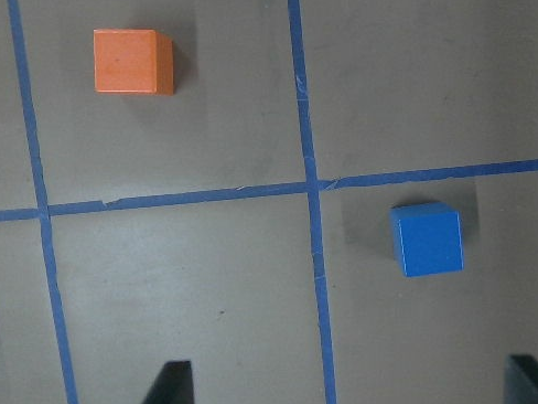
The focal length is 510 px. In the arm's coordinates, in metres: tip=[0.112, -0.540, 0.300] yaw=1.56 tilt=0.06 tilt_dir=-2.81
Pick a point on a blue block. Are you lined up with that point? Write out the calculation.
Blue block: at (427, 229)
Where the gripper would land: (328, 228)
Gap right in the picture ~ 0.078 m
Gap up in the picture ~ 0.005 m
Picture right, in the arm's axes = (cos(yaw), sin(yaw)) = (cos(1.56), sin(1.56)) = (0.011, 1.000)
Picture up, in the arm's axes = (-sin(yaw), cos(yaw)) = (-1.000, 0.011)
Move = gap right * picture right + gap up * picture up = 0.078 * (0.011, 1.000) + 0.005 * (-1.000, 0.011) = (-0.004, 0.078) m
New position = tip + move = (0.112, -0.540) + (-0.004, 0.078) = (0.108, -0.462) m
Length of the move = sqrt((-0.004)**2 + 0.078**2) = 0.078 m
Lined up (within 0.02 m)? 0.078 >= 0.02, so no
